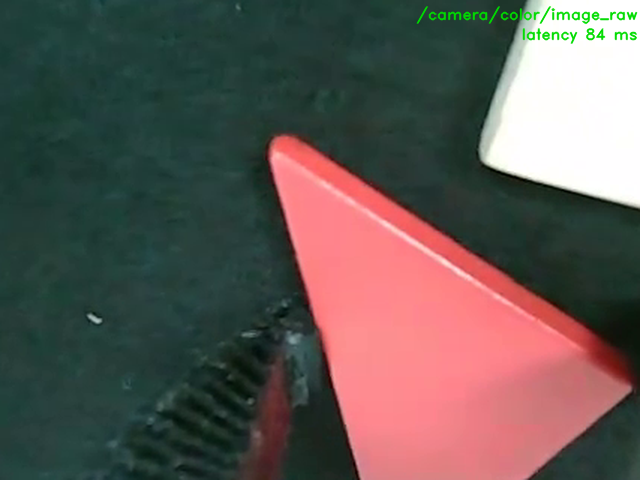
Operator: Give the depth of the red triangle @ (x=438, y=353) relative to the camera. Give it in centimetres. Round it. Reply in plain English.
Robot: About 12 centimetres.
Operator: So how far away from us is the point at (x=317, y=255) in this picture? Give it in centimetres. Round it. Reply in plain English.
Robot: Looks like 11 centimetres.
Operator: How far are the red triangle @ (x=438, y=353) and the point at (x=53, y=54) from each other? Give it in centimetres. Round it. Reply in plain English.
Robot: I get 8 centimetres.
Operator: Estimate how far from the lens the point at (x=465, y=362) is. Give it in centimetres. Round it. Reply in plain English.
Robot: It's about 12 centimetres away.
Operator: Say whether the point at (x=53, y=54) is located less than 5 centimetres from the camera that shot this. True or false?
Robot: False.
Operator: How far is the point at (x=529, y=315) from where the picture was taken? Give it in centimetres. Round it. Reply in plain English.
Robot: Around 11 centimetres.
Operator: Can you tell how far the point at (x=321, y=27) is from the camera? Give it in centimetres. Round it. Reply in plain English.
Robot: It's 10 centimetres away.
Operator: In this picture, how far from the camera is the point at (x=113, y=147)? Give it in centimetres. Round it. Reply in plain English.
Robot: Approximately 11 centimetres.
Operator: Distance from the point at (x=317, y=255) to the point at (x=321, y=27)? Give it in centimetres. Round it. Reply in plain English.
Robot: The distance is about 4 centimetres.
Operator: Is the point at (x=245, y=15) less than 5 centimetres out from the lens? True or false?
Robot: False.
